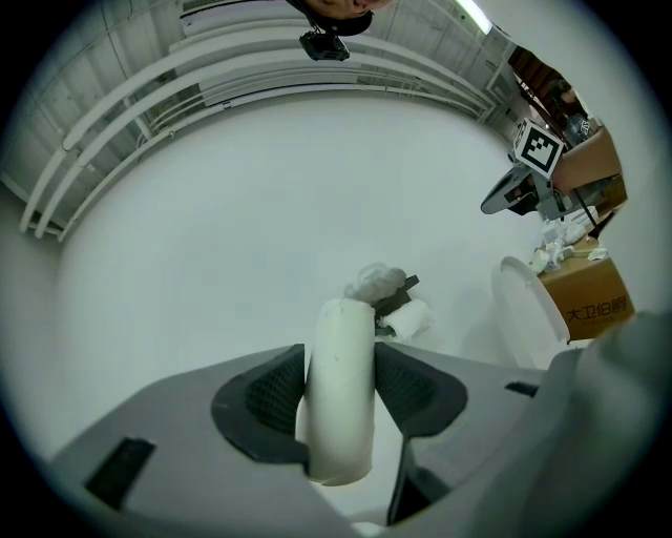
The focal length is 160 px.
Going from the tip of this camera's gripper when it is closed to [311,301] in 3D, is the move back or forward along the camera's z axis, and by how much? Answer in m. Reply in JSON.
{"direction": "forward", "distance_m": 0.313}

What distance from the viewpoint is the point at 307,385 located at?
101 millimetres

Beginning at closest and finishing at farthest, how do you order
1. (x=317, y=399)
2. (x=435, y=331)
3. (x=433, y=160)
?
1. (x=317, y=399)
2. (x=435, y=331)
3. (x=433, y=160)

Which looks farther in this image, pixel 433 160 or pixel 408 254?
pixel 433 160

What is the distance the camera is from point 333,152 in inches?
24.29

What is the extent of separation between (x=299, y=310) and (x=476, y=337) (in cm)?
63.5

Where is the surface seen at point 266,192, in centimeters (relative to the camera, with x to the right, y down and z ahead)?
(-25.7, -26.4, 50.8)

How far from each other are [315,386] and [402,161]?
0.90 m

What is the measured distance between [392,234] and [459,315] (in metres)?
0.38

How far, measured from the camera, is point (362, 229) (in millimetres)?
513

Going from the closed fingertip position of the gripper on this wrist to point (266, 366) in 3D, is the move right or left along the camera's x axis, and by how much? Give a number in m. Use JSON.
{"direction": "left", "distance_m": 0.047}

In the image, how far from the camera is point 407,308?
36.8cm

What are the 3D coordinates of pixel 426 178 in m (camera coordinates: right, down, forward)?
(0.434, -0.433, 0.658)

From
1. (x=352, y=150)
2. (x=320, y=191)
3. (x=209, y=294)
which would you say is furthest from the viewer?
(x=352, y=150)

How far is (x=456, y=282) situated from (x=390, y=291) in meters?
0.35

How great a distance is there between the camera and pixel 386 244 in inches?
20.03

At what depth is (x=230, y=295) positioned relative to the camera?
393 millimetres

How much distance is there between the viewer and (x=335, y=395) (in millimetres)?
89

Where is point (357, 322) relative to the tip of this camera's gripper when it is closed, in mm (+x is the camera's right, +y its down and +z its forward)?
(6, -13, 1)

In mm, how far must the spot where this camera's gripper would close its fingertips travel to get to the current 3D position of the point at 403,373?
45

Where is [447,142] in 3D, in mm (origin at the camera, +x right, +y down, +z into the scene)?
(837, -949, 878)

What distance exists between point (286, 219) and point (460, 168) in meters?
1.10

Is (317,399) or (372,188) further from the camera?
(372,188)

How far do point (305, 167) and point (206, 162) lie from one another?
48.9 centimetres

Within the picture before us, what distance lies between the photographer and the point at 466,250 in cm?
56.0

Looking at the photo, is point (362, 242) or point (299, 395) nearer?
point (299, 395)

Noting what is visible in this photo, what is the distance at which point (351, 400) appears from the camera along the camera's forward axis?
0.09 meters
